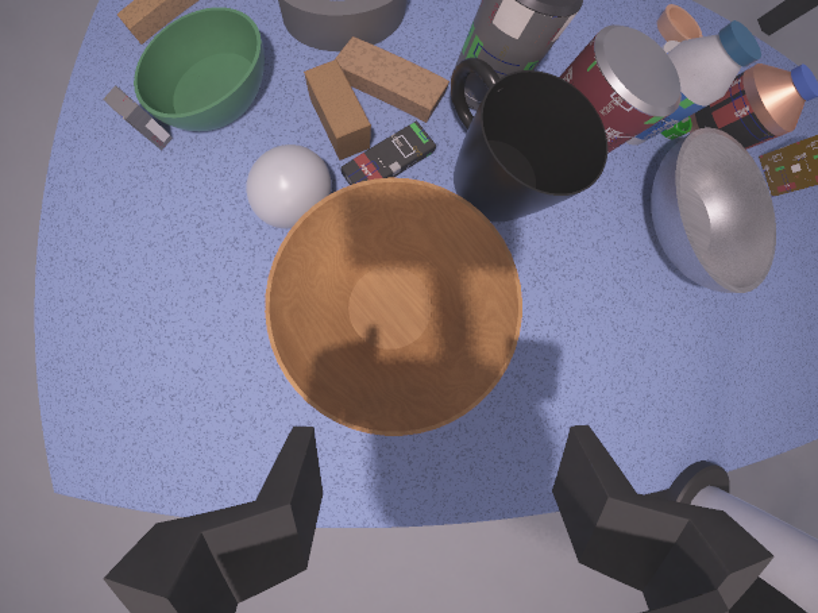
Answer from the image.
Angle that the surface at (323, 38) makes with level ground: 90 degrees
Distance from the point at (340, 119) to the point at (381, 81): 5 cm
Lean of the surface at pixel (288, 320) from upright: 32 degrees
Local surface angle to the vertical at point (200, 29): 9 degrees
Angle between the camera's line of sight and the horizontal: 84 degrees
